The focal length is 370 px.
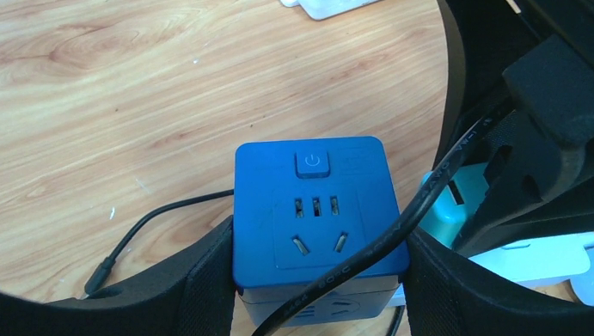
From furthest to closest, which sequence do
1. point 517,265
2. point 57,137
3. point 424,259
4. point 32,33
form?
point 32,33, point 57,137, point 517,265, point 424,259

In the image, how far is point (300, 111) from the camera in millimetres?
265

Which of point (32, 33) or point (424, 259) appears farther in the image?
point (32, 33)

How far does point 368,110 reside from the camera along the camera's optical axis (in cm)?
26.7

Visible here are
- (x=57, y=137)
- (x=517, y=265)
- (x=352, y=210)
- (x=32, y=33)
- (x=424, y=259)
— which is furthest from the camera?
(x=32, y=33)

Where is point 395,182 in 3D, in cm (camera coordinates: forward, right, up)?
(23.8, 6.5, -1.0)

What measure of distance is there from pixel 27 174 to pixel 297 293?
0.203 m

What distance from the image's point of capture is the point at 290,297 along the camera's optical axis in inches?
4.88

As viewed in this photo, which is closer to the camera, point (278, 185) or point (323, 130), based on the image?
point (278, 185)

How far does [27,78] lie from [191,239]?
173 mm

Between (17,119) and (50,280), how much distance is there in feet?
0.383

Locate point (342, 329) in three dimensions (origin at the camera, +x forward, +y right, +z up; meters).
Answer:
(0.193, 0.024, -0.086)

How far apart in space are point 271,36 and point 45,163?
7.07 inches

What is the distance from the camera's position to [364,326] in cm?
19.4

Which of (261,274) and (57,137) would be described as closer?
(261,274)

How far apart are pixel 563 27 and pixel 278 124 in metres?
0.201

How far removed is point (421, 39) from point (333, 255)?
247mm

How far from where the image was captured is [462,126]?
13.7 centimetres

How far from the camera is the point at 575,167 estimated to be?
76 millimetres

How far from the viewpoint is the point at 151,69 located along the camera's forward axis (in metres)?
0.280

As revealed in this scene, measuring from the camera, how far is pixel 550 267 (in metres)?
0.172

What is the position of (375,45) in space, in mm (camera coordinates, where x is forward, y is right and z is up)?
(300, 64, 100)

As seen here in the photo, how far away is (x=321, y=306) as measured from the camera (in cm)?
13.9
